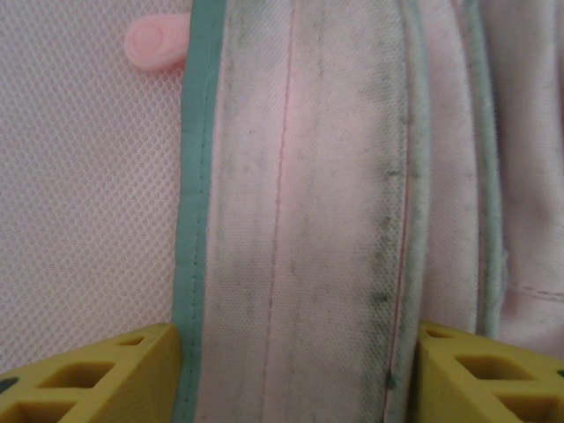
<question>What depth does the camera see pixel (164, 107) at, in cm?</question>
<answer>9.2 cm.</answer>
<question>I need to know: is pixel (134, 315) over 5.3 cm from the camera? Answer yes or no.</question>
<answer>Yes.</answer>
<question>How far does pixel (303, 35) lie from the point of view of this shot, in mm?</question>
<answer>83 mm.</answer>
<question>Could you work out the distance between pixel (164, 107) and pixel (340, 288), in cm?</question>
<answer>6.5 cm.</answer>
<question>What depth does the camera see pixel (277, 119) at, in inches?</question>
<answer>3.3 in.</answer>
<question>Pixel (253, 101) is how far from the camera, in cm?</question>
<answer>8.4 cm.</answer>
